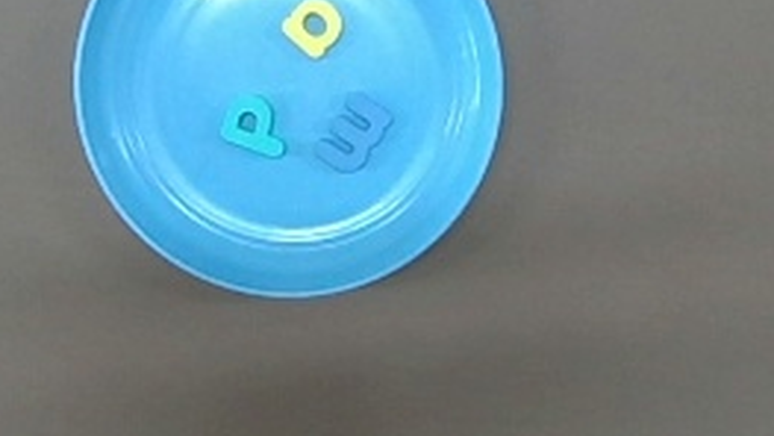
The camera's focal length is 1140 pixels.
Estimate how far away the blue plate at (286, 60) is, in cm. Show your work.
Actual size: about 19.7 cm
Edges: (75, 83), (501, 83)
Apparent size = 501 - 75 = 426 px
Depth = focal length * actual size / apparent size = 1140 * 19.7 / 426 = 52.7 cm
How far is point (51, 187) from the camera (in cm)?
55.6
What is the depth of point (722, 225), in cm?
56.3
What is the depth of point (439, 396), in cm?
57.2
